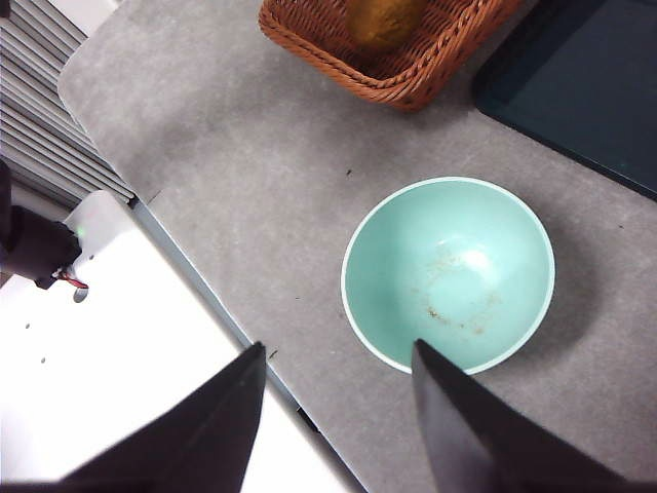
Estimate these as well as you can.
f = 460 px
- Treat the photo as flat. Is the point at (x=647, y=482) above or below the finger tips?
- Below.
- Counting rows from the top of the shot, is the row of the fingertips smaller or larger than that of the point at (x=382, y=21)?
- Larger.
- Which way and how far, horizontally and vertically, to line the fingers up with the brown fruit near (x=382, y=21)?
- 1.4 in to the right, 4.1 in up.
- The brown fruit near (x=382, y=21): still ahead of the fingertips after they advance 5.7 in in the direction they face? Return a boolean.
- True
